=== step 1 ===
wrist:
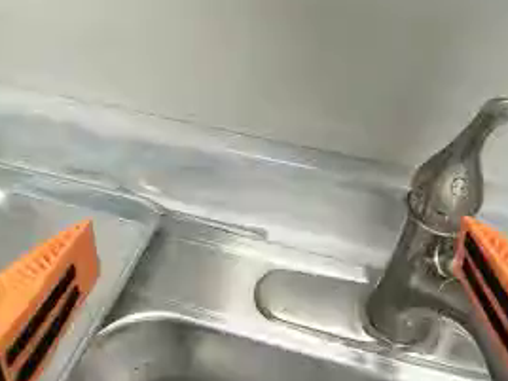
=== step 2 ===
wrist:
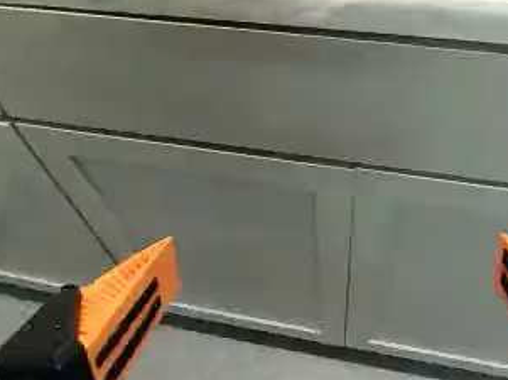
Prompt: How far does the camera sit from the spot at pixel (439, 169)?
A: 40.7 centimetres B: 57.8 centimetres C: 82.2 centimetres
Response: A

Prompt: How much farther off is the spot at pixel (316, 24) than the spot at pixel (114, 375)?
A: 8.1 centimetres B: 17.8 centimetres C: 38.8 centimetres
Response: B

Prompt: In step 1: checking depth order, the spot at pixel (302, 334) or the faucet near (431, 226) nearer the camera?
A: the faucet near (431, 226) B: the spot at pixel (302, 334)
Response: A

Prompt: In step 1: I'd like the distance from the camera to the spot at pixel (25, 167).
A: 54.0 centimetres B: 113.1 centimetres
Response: A

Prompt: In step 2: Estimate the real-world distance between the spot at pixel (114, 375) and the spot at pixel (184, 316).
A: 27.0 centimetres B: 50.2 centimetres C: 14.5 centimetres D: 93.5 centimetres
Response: D

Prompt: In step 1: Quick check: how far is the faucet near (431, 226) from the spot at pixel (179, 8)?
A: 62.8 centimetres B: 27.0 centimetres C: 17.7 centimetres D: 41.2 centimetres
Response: B

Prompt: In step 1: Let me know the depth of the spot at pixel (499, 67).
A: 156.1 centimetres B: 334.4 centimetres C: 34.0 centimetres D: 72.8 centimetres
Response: C

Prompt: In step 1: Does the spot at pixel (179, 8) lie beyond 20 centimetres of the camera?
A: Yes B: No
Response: A

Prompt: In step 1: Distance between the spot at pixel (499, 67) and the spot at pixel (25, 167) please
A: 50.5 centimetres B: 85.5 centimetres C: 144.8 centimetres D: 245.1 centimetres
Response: A

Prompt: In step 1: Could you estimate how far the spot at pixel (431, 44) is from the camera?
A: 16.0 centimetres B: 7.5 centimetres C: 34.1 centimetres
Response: C

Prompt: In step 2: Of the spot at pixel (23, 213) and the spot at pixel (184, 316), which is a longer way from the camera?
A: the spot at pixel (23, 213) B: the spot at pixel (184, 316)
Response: B

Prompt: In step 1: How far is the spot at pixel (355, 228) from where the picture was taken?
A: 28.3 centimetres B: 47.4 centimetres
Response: B

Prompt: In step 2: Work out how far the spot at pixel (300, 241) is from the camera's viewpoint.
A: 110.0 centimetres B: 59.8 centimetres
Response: B

